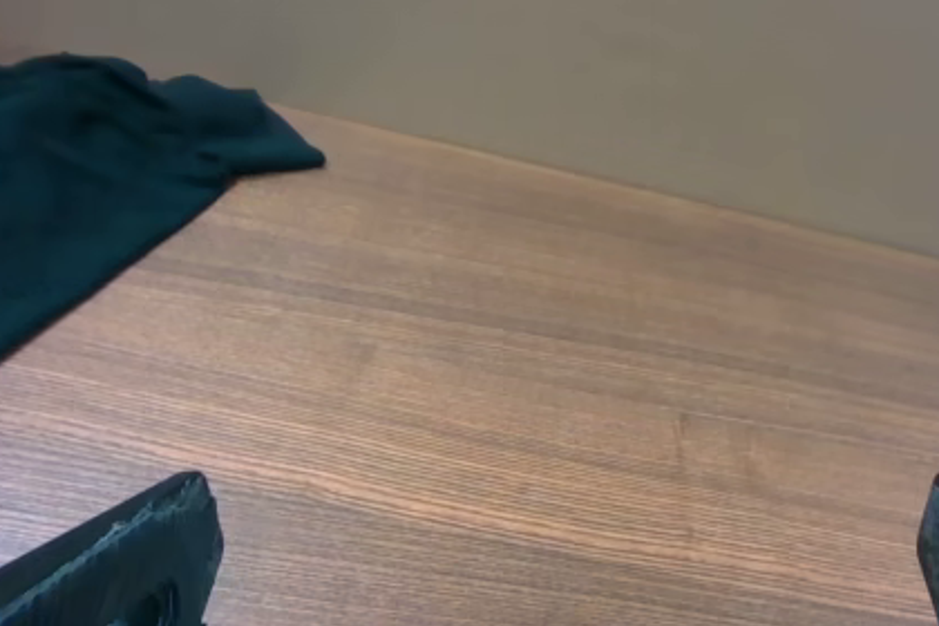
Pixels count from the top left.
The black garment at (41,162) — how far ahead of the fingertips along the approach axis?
0.315 m.
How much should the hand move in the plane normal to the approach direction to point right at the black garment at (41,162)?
0.301 m left, 0.060 m down.
